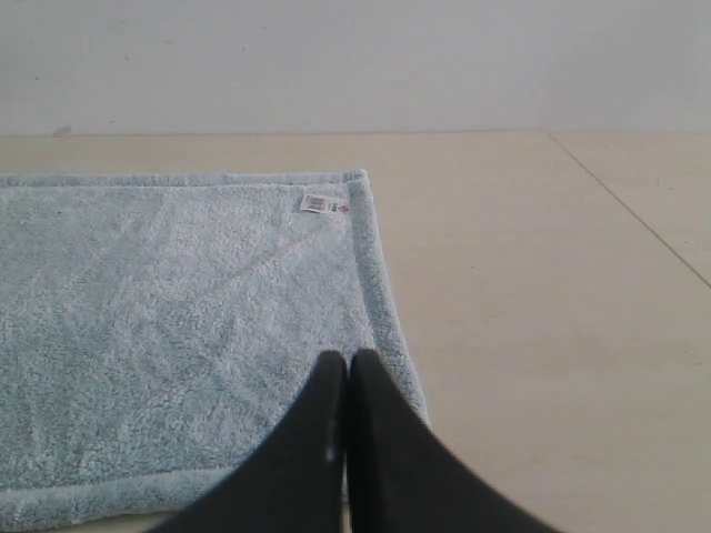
Estimate the distance between the camera and the surface at (179, 338). Answer in a sentence.
The surface at (179, 338) is at a depth of 369 mm.
Is it the surface at (503, 488) or the surface at (246, 162) that's closer to the camera? Answer in a sentence.
In this photo, of the surface at (503, 488) and the surface at (246, 162), the one closer to the camera is the surface at (503, 488).
From this vantage point, how far off is the surface at (389, 401)? Answer in a sentence.
The camera is separated from the surface at (389, 401) by 93 mm.
